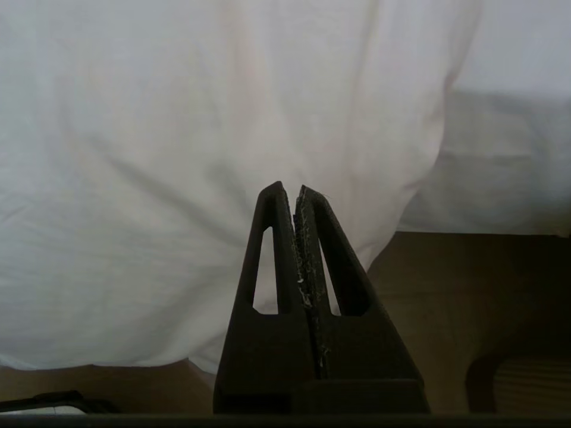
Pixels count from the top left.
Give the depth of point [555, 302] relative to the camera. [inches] 30in.
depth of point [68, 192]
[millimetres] 192mm.
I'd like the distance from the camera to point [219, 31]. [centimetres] 18cm.
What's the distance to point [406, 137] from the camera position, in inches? 8in.
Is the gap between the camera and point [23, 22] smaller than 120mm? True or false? False.
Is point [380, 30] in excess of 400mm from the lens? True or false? False.
